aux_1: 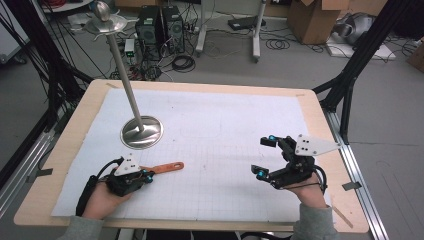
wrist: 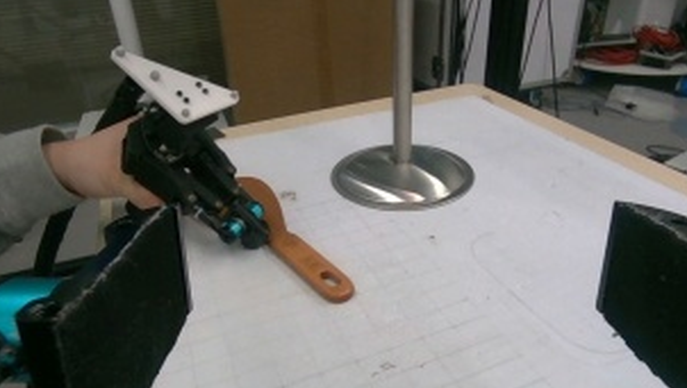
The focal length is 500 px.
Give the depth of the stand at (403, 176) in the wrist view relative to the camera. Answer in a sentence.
Seen from the camera, the stand at (403, 176) in the wrist view lies at a depth of 49.8 cm.

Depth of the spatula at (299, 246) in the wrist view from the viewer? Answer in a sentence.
Judging by eye, the spatula at (299, 246) in the wrist view is 40.4 cm from the camera.

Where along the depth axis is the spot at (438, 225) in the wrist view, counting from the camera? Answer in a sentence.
The estimated depth of the spot at (438, 225) in the wrist view from the camera is 43.4 cm.

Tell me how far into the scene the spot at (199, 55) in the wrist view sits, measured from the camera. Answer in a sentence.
The camera depth at the spot at (199, 55) in the wrist view is 282.5 cm.

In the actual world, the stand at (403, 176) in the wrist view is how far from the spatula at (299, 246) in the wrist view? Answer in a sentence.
The distance of the stand at (403, 176) in the wrist view from the spatula at (299, 246) in the wrist view is about 14.8 cm.

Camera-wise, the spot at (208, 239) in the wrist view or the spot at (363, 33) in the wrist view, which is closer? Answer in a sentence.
The nearer to the camera, of the spot at (208, 239) in the wrist view and the spot at (363, 33) in the wrist view, is the spot at (208, 239) in the wrist view.

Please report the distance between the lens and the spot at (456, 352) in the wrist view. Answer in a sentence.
The distance from the camera to the spot at (456, 352) in the wrist view is 30.3 cm.

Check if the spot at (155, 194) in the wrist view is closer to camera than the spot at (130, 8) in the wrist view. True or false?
True.

